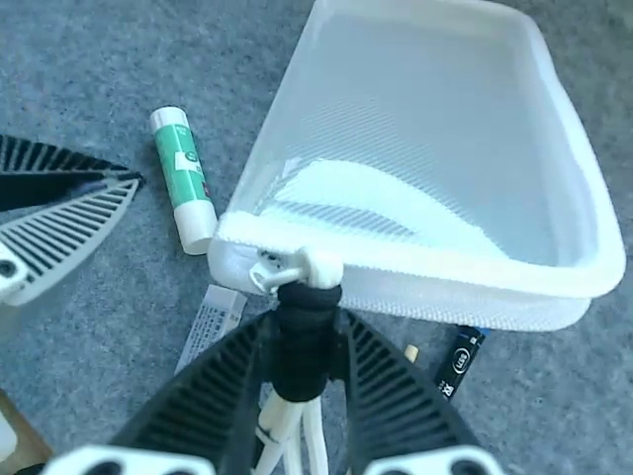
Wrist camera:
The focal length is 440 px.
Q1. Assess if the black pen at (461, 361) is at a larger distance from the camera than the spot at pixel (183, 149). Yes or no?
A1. No

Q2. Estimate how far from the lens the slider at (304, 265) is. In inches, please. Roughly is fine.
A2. 5 inches or so.

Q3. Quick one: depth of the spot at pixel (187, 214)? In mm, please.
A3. 222 millimetres or so.

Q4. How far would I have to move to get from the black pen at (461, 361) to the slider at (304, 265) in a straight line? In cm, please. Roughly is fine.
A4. I get 12 centimetres.

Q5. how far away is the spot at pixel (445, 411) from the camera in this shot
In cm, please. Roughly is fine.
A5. The spot at pixel (445, 411) sits about 9 centimetres away.

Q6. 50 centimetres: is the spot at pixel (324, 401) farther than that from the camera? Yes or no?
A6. No

